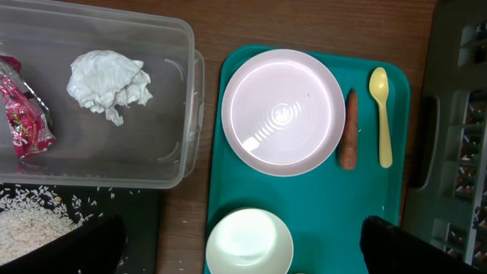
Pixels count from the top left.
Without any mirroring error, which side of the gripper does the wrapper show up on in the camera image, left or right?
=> left
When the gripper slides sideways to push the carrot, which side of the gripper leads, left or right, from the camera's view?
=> right
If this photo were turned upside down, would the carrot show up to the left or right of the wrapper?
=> left
